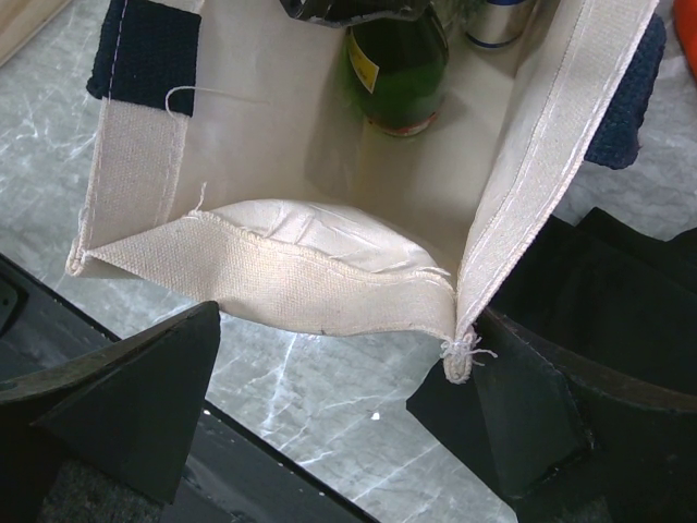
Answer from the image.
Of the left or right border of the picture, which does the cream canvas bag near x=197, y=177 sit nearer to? left
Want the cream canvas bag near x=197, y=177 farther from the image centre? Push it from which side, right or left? right
